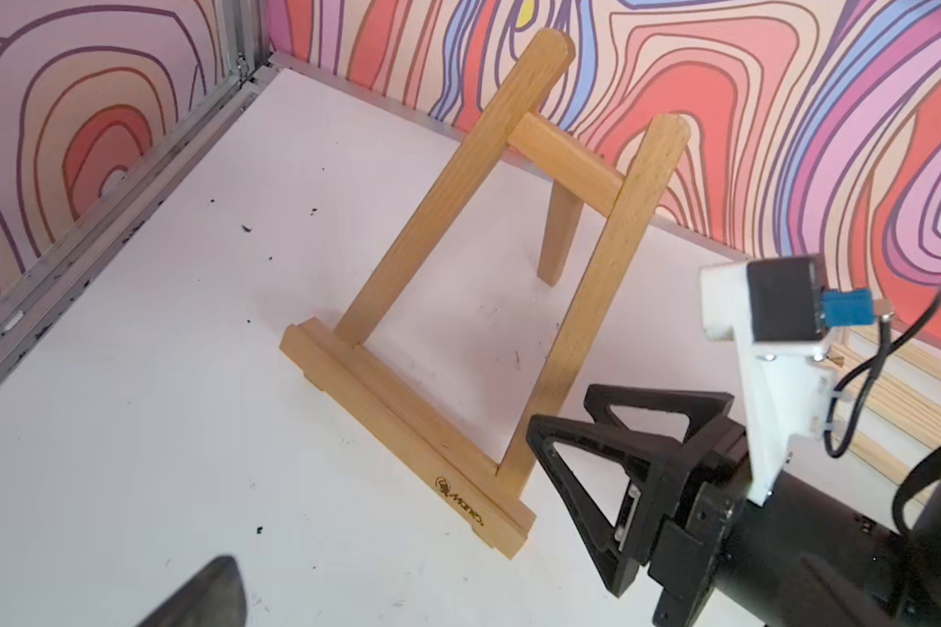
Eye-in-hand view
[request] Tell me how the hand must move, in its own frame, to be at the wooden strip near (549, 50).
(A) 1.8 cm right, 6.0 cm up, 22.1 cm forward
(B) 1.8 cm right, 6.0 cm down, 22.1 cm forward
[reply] (A)
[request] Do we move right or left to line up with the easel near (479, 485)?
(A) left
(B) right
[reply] (A)
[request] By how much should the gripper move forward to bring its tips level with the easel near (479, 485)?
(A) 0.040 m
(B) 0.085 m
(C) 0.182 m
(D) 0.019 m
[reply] (C)
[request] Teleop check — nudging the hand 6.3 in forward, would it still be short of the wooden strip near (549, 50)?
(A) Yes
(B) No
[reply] (A)
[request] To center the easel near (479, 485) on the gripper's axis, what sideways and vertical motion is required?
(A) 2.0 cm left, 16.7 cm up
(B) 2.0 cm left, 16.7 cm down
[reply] (B)
